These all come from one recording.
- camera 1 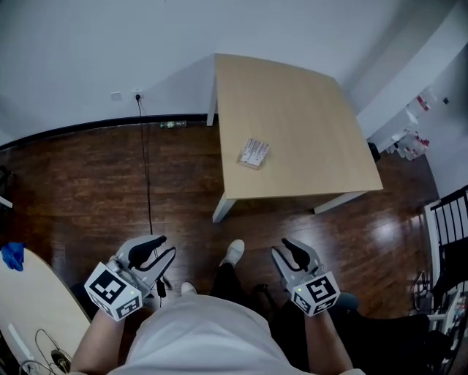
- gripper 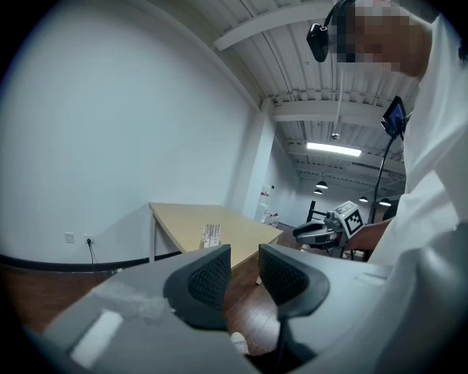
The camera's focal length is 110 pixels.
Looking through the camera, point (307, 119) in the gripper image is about 1.6 meters away.
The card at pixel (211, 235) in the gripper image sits 0.5 meters from the camera.
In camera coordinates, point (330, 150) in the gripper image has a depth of 1.7 meters.
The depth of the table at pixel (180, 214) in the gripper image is 0.9 meters.
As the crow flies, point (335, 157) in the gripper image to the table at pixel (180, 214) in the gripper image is 4.0 meters.
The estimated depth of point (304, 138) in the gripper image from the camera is 2.6 meters.
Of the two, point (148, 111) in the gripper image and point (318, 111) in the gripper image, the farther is point (318, 111) in the gripper image.
